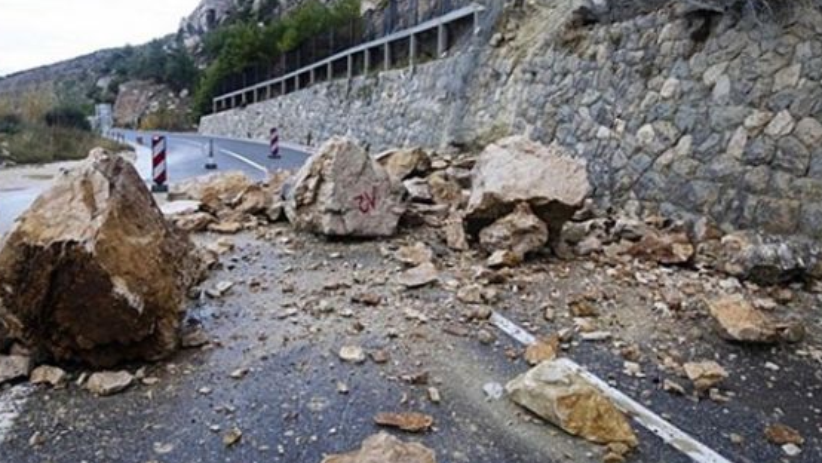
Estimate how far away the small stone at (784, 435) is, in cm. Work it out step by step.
Edges: (764, 431), (803, 439)
Physical size ≈ 17.4 cm
Size in the image = √((803 - 764)² + (439 - 431)²) = 40 px
Focal length ≈ 590 px
Distance = focal length · physical size / size in the image = 590 · 17.4 / 40 = 256.6 cm
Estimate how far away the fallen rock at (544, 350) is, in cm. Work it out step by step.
Edges: (524, 352), (558, 352)
Physical size ≈ 19.4 cm
Size in the image = 558 - 524 = 34 px
Distance = focal length · physical size / size in the image = 590 · 19.4 / 34 = 336.6 cm
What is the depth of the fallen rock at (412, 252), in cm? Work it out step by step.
Edges: (395, 258), (431, 251)
Physical size ≈ 33.0 cm
Size in the image = √((431 - 395)² + (258 - 251)²) = 37 px
Distance = focal length · physical size / size in the image = 590 · 33.0 / 37 = 526.2 cm
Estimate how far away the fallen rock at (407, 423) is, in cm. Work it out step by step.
Edges: (374, 422), (433, 422)
Physical size ≈ 26.2 cm
Size in the image = 433 - 374 = 59 px
Distance = focal length · physical size / size in the image = 590 · 26.2 / 59 = 262.0 cm
